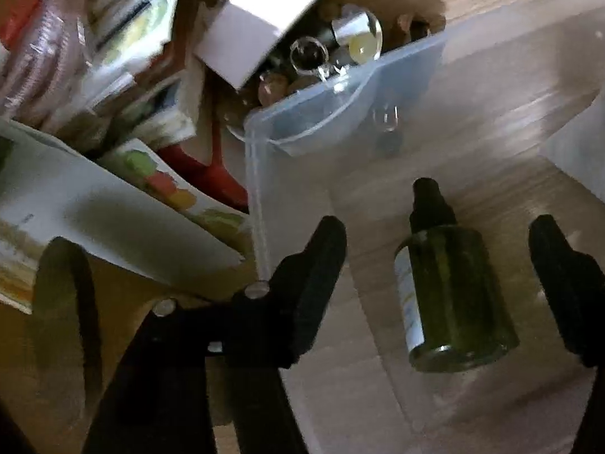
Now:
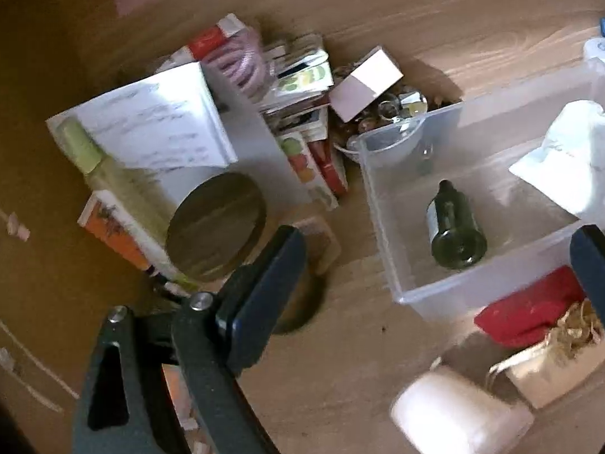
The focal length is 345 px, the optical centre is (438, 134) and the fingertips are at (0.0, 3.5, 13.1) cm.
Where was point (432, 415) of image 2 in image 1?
out of view
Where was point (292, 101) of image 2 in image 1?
[115, 84]
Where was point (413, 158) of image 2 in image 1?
[365, 131]
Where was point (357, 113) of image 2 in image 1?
[257, 66]
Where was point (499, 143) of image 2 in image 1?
[516, 89]
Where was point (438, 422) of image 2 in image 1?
out of view
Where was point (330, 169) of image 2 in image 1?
[222, 175]
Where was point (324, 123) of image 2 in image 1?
[188, 106]
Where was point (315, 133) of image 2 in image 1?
[175, 129]
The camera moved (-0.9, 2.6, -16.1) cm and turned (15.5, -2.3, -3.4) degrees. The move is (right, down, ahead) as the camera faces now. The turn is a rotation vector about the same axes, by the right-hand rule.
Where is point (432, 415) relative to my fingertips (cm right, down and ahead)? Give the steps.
In image 1: out of view, so can't triangulate
Depth by eye: about 14.2 cm
Right of the camera: about -0.3 cm
Down from the camera: about 15.4 cm
Offset = (right, down, depth) - fingertips = (-0.3, 15.4, 14.2) - (0.0, 3.5, 13.1) = (-0.3, 11.9, 1.1) cm
Between the fingers? no
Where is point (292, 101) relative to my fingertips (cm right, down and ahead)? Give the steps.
In image 1: (115, 84)
Lens distortion: too large to triangulate
Depth by eye: about 25.9 cm
Right of the camera: about -11.7 cm
Down from the camera: about -2.7 cm
Offset = (right, down, depth) - fingertips = (-11.7, -2.7, 25.9) - (0.0, 3.5, 13.1) = (-11.7, -6.2, 12.8) cm
Between the fingers? no
